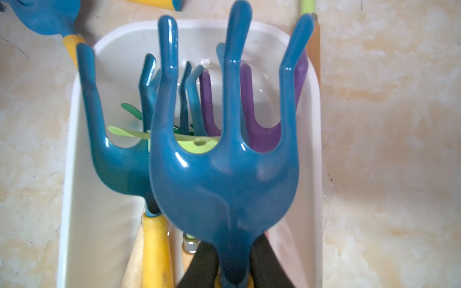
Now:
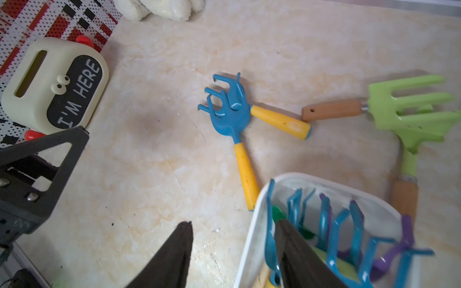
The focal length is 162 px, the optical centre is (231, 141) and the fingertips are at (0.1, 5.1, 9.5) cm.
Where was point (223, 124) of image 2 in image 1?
[39, 16]
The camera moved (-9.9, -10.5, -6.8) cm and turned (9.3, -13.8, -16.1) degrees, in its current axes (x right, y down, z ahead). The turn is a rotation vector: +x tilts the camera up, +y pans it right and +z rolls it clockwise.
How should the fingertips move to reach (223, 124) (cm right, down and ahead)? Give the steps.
Same point in image 1: (39, 16)
Lens distortion: small
With the camera's turn undone = (39, 16) rotated by (-9.3, 13.8, 16.1) degrees = (151, 41)
Parallax in y = 41 - 124 = -83 px
Pixels from centre = 41 - 141 = -100 px
Depth = (focal length * move down - pixels from centre * move ahead) / parallax = (162 * (-10.5) - (-100) * (-6.8)) / (-83) = (-1701 - 680) / (-83) = -2381 / (-83) = 28.7 cm
Right of the camera ~ -1.4 cm
Down from the camera ~ -2.8 cm
From the fingertips = (right, down, depth) - fingertips = (-1.4, -2.8, 28.7) - (0.1, 5.1, 9.5) = (-1.5, -7.9, 19.2) cm
If I closed now, would that point be between the fingertips? no
